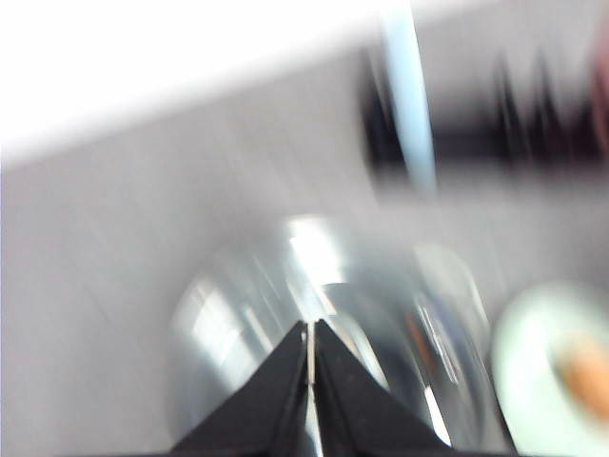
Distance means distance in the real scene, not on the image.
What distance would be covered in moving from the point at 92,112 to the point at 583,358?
2.437 ft

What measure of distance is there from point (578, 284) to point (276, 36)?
1.929 feet

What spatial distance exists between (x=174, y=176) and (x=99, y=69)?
18.8cm

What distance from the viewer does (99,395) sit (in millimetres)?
461

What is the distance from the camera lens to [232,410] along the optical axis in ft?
0.260

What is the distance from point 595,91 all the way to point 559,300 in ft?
0.984

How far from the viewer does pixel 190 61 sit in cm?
68.4

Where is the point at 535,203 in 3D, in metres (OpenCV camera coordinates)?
(0.300, -0.034, 0.596)

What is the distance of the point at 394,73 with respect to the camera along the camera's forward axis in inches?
17.73

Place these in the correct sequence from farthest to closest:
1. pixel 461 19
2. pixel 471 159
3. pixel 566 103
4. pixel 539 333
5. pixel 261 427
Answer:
1. pixel 461 19
2. pixel 566 103
3. pixel 471 159
4. pixel 539 333
5. pixel 261 427

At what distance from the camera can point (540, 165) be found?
60.4cm

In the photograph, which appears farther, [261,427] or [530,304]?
[530,304]

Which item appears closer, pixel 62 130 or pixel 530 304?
pixel 530 304

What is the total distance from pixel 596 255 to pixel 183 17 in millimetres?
647

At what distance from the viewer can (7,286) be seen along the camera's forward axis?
20.70 inches

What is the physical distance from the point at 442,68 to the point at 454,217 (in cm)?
29.4

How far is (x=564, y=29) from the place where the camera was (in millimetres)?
786

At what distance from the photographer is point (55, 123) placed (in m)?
0.650

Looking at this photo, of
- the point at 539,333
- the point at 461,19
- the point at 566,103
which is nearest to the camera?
the point at 539,333

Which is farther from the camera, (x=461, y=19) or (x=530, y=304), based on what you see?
(x=461, y=19)

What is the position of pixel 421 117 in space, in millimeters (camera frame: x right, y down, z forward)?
(108, -115, 450)

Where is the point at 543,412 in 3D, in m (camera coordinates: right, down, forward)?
(0.240, 0.195, 0.458)

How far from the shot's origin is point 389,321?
1.579 ft
